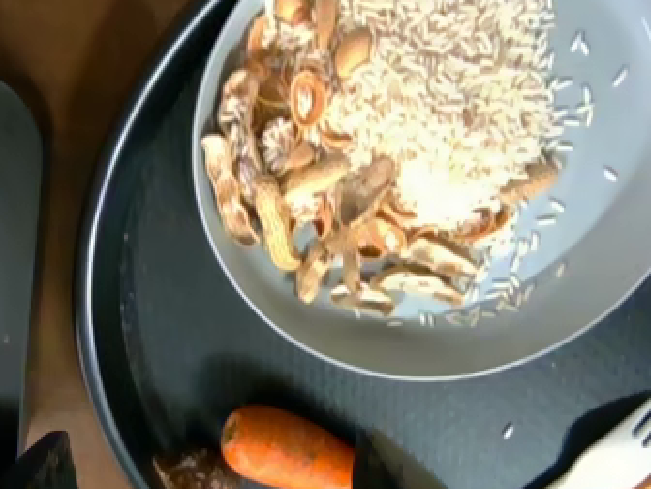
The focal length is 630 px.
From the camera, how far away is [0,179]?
23.9cm

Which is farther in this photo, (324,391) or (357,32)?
(324,391)

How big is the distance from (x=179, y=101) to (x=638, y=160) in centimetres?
17.8

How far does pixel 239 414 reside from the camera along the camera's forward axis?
0.915 feet

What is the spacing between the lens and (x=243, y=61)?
0.225 metres

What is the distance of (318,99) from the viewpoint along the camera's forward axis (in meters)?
0.226

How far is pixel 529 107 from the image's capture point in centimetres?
24.8

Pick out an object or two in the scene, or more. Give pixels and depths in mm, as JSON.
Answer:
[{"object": "white plate", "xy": [607, 142], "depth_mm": 261}, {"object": "orange carrot", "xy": [285, 453], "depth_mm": 275}, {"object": "brown scrap", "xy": [198, 488], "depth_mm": 278}]

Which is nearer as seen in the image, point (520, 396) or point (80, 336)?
point (80, 336)

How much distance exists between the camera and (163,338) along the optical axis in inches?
10.60

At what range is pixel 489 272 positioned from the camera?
269 millimetres

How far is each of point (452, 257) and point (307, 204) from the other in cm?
6.3

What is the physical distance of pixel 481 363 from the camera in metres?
0.278

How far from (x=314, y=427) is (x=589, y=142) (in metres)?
0.163

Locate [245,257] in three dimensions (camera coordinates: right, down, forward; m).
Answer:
(-0.032, 0.005, 0.248)

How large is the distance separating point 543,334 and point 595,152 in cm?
7.5

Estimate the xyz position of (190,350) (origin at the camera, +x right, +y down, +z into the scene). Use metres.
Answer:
(-0.060, 0.047, 0.273)
